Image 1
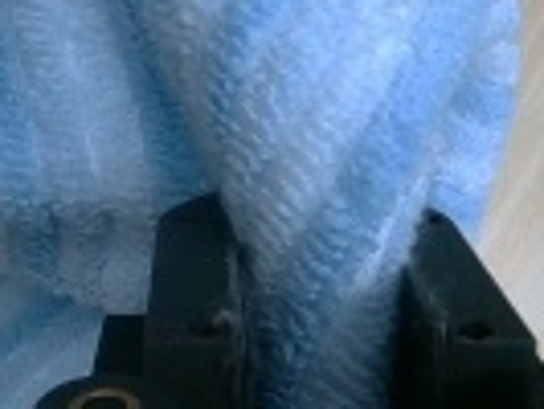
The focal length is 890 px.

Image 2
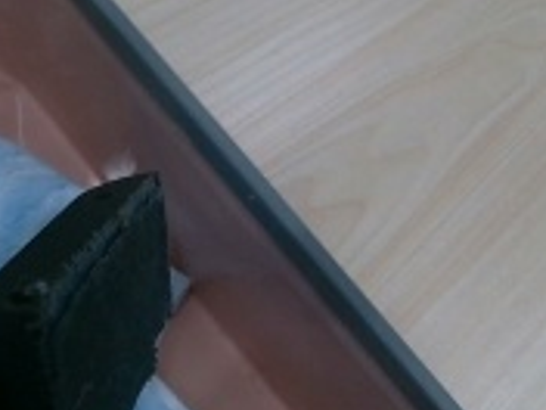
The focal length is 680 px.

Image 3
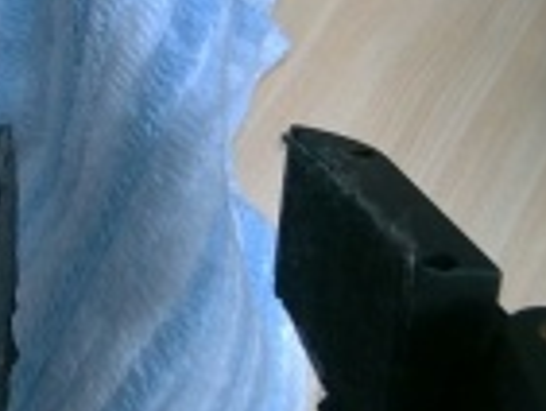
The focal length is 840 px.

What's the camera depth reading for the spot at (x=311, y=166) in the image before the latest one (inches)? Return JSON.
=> {"estimate_in": 10.8}
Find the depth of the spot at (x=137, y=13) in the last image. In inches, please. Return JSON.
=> {"estimate_in": 4.8}
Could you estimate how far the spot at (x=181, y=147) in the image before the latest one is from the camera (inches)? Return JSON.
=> {"estimate_in": 7.2}
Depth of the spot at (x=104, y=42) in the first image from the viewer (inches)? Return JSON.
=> {"estimate_in": 3.8}
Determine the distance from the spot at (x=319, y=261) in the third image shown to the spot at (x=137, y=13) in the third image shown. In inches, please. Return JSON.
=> {"estimate_in": 1.9}
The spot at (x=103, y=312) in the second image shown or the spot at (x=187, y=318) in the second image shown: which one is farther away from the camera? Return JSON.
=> {"estimate": "spot at (x=187, y=318) in the second image shown"}
